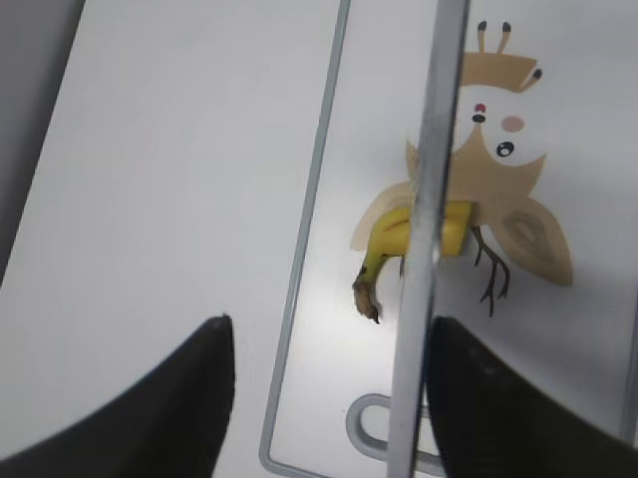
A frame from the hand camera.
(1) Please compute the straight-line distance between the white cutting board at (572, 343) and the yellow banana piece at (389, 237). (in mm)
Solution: 128
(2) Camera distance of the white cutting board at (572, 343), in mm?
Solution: 303
